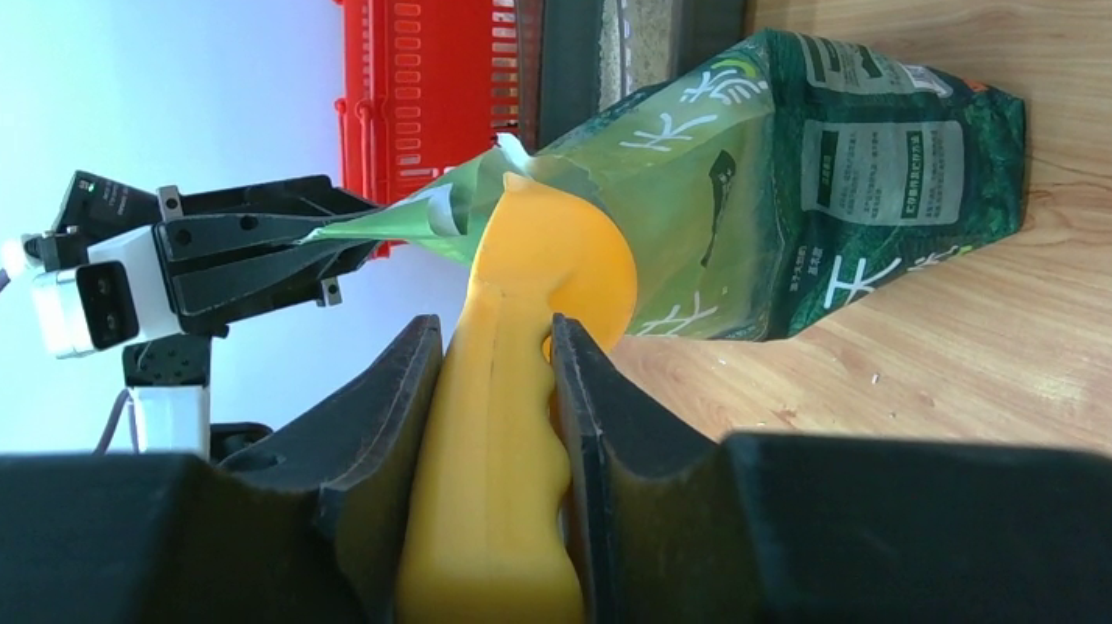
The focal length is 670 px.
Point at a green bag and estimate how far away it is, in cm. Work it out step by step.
Location: (795, 173)
Opposite edges: (635, 93), (736, 338)
Apparent span = √((736 - 635)² + (338 - 93)²) = 265 px
Real span ≈ 11.6 cm
Depth = focal length · real span / apparent span = 670 · 11.6 / 265 = 29.3 cm
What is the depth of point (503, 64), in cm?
68.5
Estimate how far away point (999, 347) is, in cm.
31.2
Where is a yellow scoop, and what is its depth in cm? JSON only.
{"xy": [483, 565], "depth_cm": 7.6}
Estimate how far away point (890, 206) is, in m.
0.292
